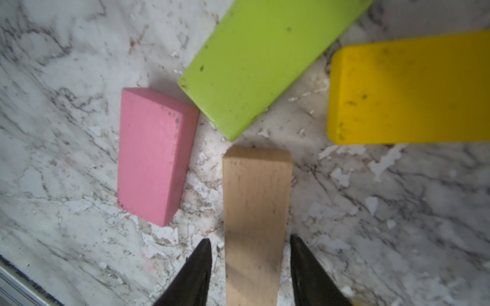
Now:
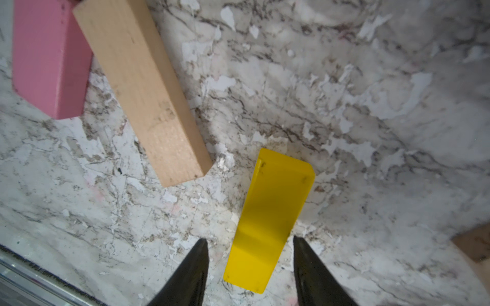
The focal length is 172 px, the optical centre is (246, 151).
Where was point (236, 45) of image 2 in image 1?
[369, 227]
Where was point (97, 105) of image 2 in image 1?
[190, 206]
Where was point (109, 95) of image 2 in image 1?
[209, 204]
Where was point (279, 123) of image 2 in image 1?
[375, 290]
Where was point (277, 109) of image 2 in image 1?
[380, 281]
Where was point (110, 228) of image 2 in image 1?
[149, 293]
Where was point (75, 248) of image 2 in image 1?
[97, 292]
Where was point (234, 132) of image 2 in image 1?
hidden
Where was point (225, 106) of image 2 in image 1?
[330, 260]
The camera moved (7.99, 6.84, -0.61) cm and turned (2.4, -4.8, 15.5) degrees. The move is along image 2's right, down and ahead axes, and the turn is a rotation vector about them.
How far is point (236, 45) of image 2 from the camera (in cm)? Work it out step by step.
In image 1: (369, 227)
Lens distortion: small, but non-square pixels can throw off triangulation
Estimated depth ~ 8.4 cm
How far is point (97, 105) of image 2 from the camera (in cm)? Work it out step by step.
In image 1: (190, 206)
Lens distortion: small
With the camera's turn undone = (190, 206) rotated by (-2.4, 4.8, -15.5) degrees = (222, 224)
Parallax in x = 222 - 97 = 125 px
Pixels from centre = 222 - 246 = -24 px
Depth = (focal length * move right - pixels from centre * move ahead) / parallax = (172 * 7.99 - (-24) * (-0.61)) / 125 = (1374.28 - 14.64) / 125 = 1359.64 / 125 = 10.9 cm
